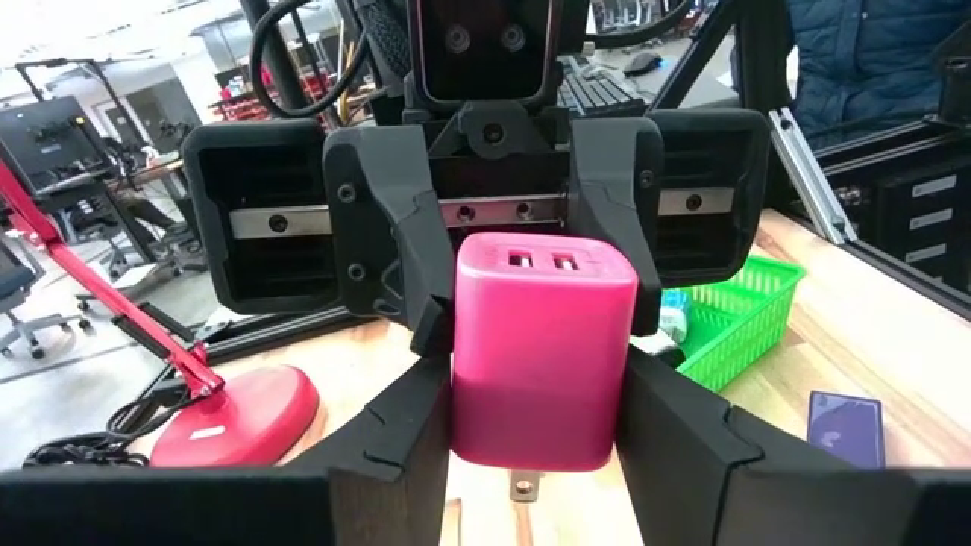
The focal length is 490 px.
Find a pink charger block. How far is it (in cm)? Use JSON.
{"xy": [545, 361], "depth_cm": 8.6}
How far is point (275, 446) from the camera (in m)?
0.410
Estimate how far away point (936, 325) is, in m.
0.336
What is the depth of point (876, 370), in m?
0.318
